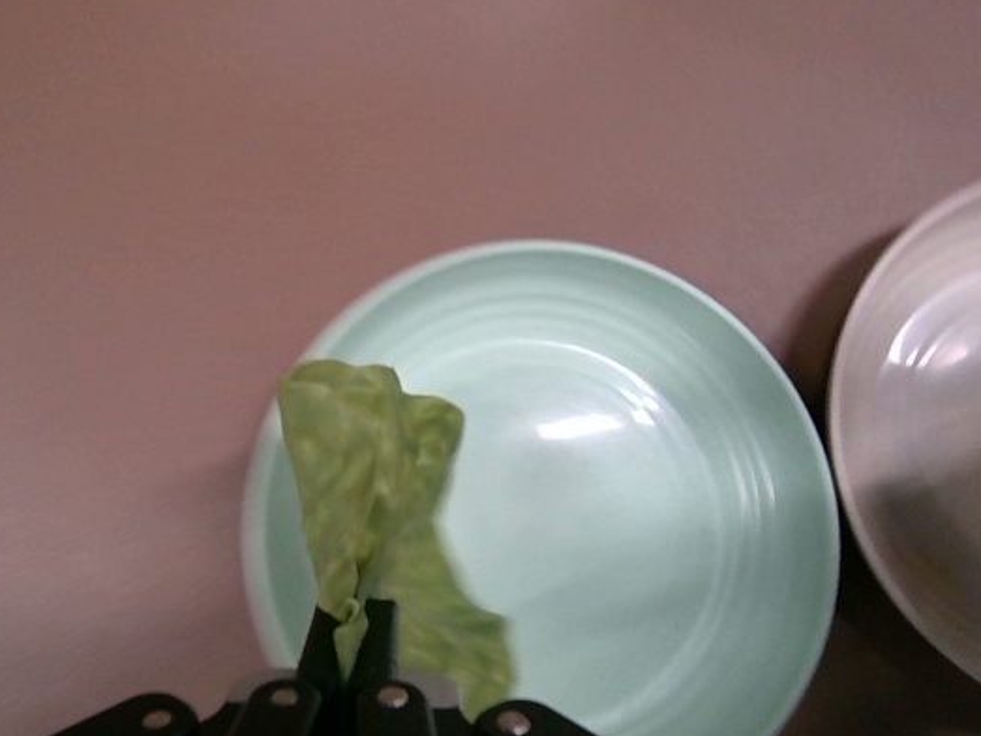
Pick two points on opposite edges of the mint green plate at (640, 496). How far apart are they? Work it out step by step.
Actual size: about 18.1 cm
Opposite edges: (470, 248), (776, 732)
Apparent size = sqrt((776 - 470)^2 + (732 - 248)^2) = 573 px
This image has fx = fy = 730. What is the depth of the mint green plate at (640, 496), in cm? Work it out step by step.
Distance = focal length * actual size / apparent size = 730 * 18.1 / 573 = 23.1 cm
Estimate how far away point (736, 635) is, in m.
0.239
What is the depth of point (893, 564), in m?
0.242
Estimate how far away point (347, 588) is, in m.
0.142
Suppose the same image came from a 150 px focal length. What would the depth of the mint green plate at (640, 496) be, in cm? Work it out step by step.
Distance = focal length * actual size / apparent size = 150 * 18.1 / 573 = 4.7 cm
